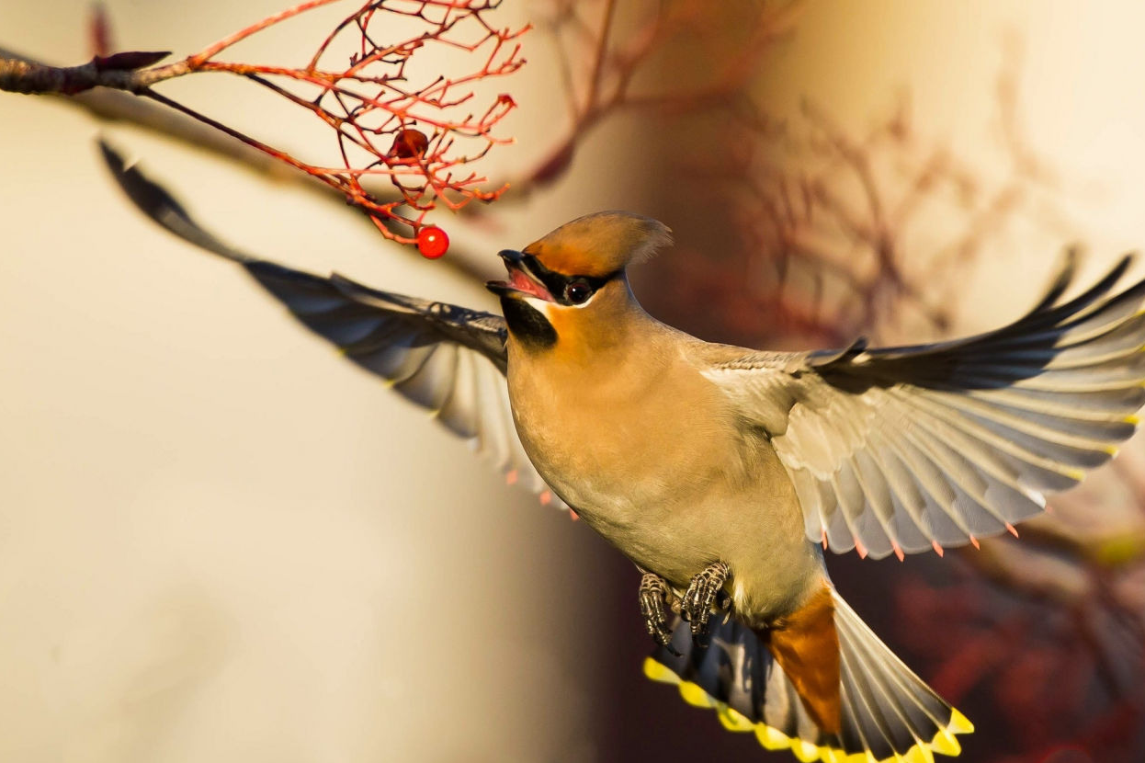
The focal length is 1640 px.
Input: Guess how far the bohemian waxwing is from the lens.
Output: Approx. 46.4 cm.
